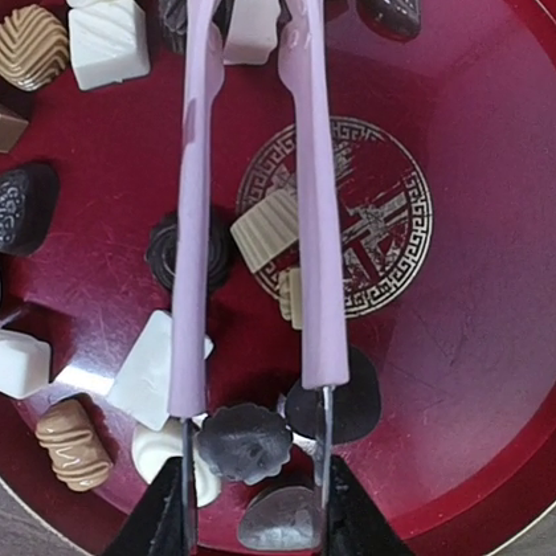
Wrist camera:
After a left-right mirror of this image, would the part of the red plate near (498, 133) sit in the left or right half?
left
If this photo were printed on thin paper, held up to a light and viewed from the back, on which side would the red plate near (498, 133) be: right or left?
left
